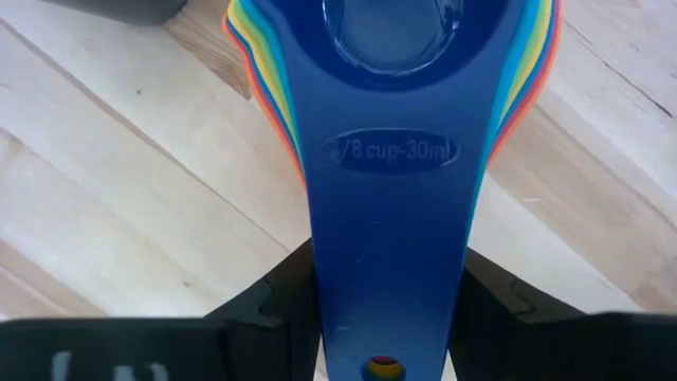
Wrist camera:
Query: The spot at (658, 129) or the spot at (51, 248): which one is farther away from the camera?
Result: spot at (51, 248)
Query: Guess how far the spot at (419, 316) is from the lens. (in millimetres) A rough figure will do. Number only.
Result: 76
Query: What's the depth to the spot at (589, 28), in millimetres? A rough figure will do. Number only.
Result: 136
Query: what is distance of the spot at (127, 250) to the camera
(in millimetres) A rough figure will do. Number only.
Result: 176
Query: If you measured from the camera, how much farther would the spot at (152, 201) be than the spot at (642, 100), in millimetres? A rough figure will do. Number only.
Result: 31
